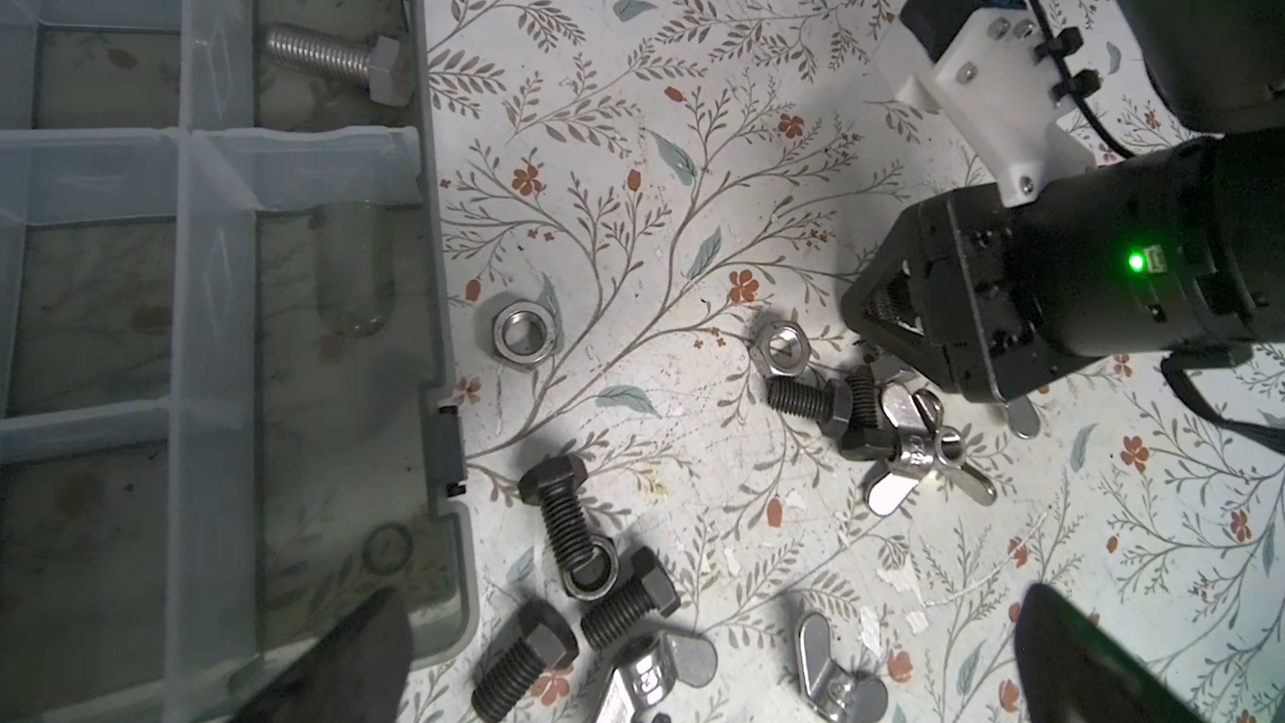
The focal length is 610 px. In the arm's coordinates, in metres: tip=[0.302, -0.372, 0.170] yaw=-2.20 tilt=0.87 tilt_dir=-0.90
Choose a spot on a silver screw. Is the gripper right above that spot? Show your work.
Silver screw: at (336, 58)
Going straight down, the gripper lands at: (584, 567)
Error right in the image ≈ -0.111 m
Error up in the image ≈ 0.176 m
Image right, in the arm's axes = (cos(yaw), sin(yaw)) = (cos(-2.20), sin(-2.20)) = (-0.589, -0.808)
Image up, in the arm's axes = (-sin(yaw), cos(yaw)) = (0.808, -0.589)
Move = error right · image right + error up · image up = -0.111 · (-0.589, -0.808) + 0.176 · (0.808, -0.589) = (0.208, -0.014) m
New position = tip + move = (0.302, -0.372) + (0.208, -0.014) = (0.510, -0.386) m
Distance to move = √(0.208² + (-0.014)²) = 0.208 m
Lined up (within 0.02 m)? 0.208 ≥ 0.02, so no
